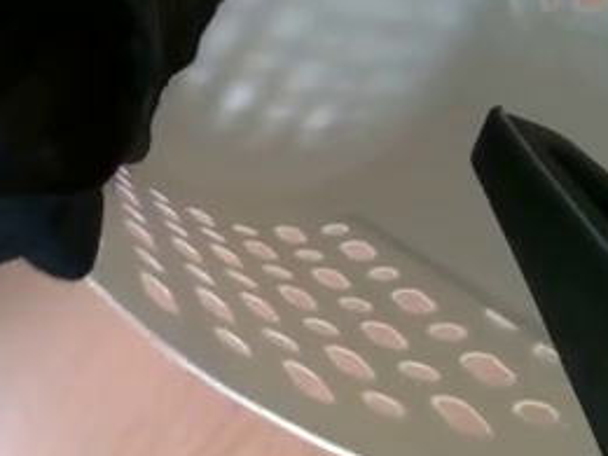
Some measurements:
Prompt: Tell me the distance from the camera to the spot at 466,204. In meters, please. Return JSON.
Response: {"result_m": 0.459}

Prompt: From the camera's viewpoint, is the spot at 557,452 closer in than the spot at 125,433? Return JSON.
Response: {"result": true}

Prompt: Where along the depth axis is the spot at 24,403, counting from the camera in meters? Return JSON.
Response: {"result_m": 0.557}

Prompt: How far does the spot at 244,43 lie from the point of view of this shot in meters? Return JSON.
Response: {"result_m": 0.528}

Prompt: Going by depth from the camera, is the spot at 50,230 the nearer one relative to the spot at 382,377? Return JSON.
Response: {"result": true}

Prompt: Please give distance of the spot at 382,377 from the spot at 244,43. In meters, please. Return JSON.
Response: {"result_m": 0.284}

